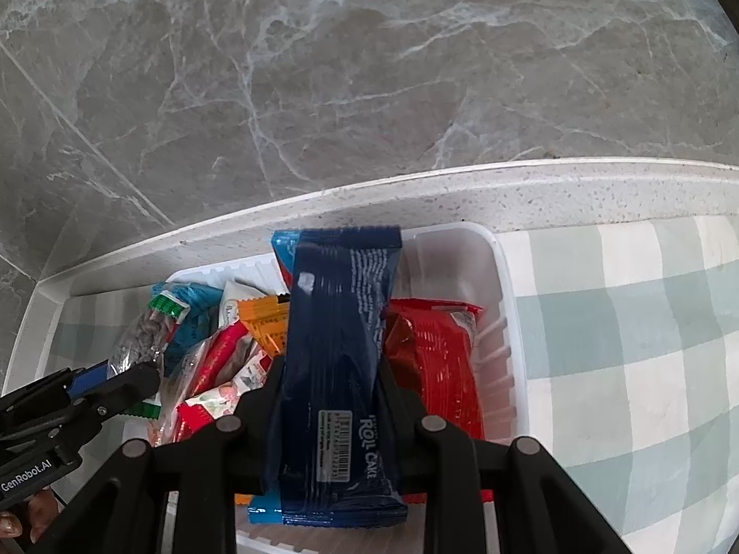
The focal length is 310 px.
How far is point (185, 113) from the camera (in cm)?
15.4
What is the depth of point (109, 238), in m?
0.278
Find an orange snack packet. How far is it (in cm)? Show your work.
Position in the image: (264, 317)
Edge pixels: (263, 297), (263, 350)
Size in pixels = 350 - 297 = 53 px
Real size: about 2.9 cm
Depth = focal length * real size / size in pixels = 310 * 2.9 / 53 = 17.0 cm
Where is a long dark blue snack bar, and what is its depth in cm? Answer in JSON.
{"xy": [337, 478], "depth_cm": 9.0}
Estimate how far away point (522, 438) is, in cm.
6.5
